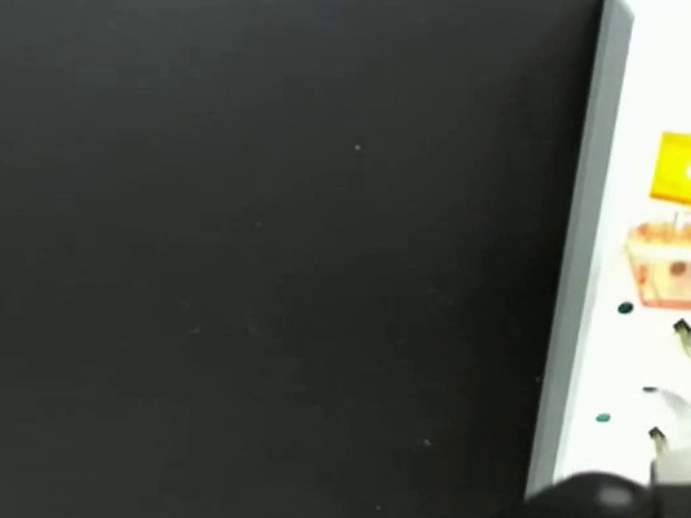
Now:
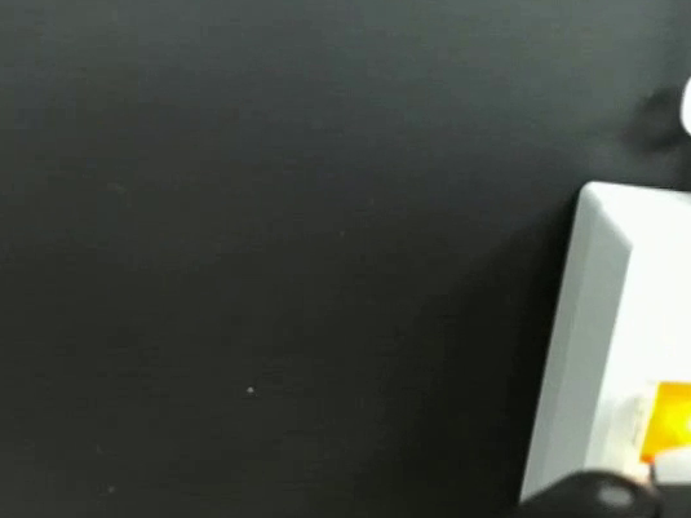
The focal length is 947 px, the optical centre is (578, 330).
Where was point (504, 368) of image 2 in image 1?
[549, 134]
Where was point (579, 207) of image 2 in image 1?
[605, 1]
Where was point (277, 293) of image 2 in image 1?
[373, 67]
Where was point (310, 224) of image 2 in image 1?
[397, 10]
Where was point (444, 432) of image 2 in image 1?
[504, 186]
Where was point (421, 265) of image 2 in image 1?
[482, 45]
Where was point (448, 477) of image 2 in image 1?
[507, 225]
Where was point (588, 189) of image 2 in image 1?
out of view
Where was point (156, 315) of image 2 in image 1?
[286, 82]
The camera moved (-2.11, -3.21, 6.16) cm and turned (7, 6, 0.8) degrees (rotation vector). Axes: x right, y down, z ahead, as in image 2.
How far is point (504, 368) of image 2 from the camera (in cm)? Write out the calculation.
In image 1: (549, 134)
Lens distortion: small
With the camera's turn undone = (549, 134) rotated by (-7, -6, -0.8) degrees = (448, 252)
Parallax in y = 252 - 368 = -116 px
Pixels from centre = 252 - 330 = -78 px
Depth = (focal length * move down - pixels from centre * move ahead) / parallax = (947 * (-3.21) - (-78) * 6.16) / (-116) = (-3039.87 - (-480.48)) / (-116) = -2559.39 / (-116) = 22.1 cm
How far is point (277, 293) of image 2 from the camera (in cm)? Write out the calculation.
In image 1: (373, 67)
Lens distortion: small
With the camera's turn undone = (373, 67) rotated by (-7, -6, -0.8) degrees = (270, 186)
Parallax in y = 186 - 293 = -107 px
Pixels from centre = 186 - 330 = -144 px
Depth = (focal length * move down - pixels from centre * move ahead) / parallax = (947 * (-3.21) - (-144) * 6.16) / (-107) = (-3039.87 - (-887.04)) / (-107) = -2152.83 / (-107) = 20.1 cm
